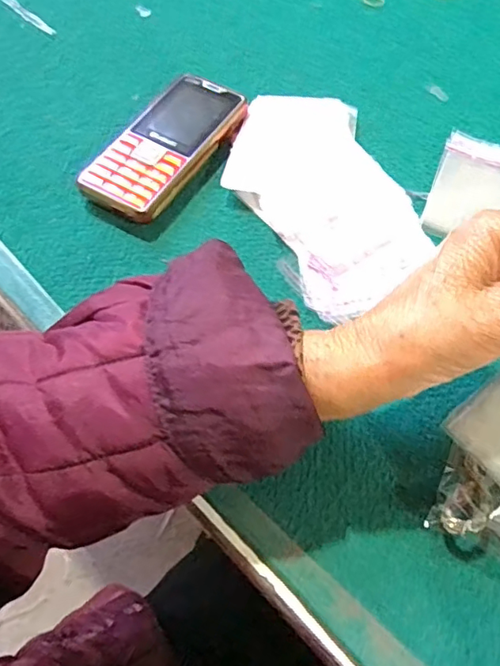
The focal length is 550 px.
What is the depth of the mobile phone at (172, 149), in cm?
37.5
